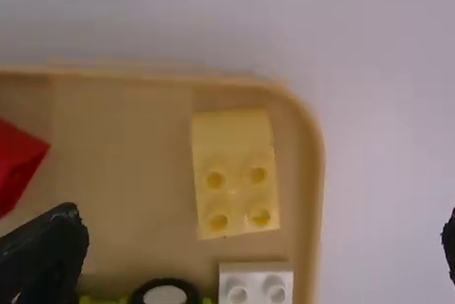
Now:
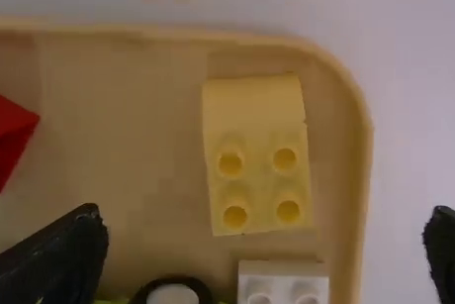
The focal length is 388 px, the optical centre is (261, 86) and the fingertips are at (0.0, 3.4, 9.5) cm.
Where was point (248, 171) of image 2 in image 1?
[229, 186]
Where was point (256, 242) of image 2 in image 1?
[233, 247]
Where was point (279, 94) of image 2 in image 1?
[252, 124]
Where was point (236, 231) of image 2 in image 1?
[219, 234]
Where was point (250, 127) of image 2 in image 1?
[230, 150]
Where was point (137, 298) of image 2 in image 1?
[135, 297]
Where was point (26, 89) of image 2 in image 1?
[38, 122]
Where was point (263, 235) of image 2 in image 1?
[240, 238]
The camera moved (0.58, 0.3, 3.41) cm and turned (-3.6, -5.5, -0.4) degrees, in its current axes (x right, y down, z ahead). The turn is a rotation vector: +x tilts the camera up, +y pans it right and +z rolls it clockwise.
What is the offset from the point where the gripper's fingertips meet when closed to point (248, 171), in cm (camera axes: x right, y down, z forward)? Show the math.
In image 1: (229, 186)
Lens distortion: small
Corrected for the turn = (229, 186) rotated by (3.6, 5.5, 0.4) degrees = (266, 160)
Parallax in x = 266 - 248 = 18 px
Pixels from centre = 266 - 261 = 5 px
Depth = (focal length * move right - pixels from centre * move ahead) / parallax = (388 * 0.58 - 5 * 3.41) / 18 = (225.04 - 17.05) / 18 = 207.99 / 18 = 11.6 cm
Right of the camera = (x - centre x) * depth / focal length = (248 - 261) * 11.6 / 388 = -0.4 cm
Down from the camera = (y - centre y) * depth / focal length = (171 - 86) * 11.6 / 388 = 2.5 cm
Offset = (right, down, depth) - fingertips = (-0.4, 2.5, 11.6) - (0.0, 3.4, 9.5) = (-0.4, -0.9, 2.1) cm
Between the fingers? no
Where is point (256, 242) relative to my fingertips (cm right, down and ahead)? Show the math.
In image 1: (233, 247)
Lens distortion: small
Corrected for the turn = (233, 247) rotated by (3.6, 5.5, 0.4) degrees = (270, 219)
Parallax in y = 219 - 242 = -23 px
Pixels from centre = 219 - 86 = 133 px
Depth = (focal length * move down - pixels from centre * move ahead) / parallax = (388 * 0.3 - 133 * 3.41) / (-23) = (116.4 - 453.53) / (-23) = -337.13 / (-23) = 14.7 cm
Right of the camera = (x - centre x) * depth / focal length = (256 - 261) * 14.7 / 388 = -0.2 cm
Down from the camera = (y - centre y) * depth / focal length = (242 - 86) * 14.7 / 388 = 5.9 cm
Offset = (right, down, depth) - fingertips = (-0.2, 5.9, 14.7) - (0.0, 3.4, 9.5) = (-0.2, 2.5, 5.2) cm
Between the fingers? no
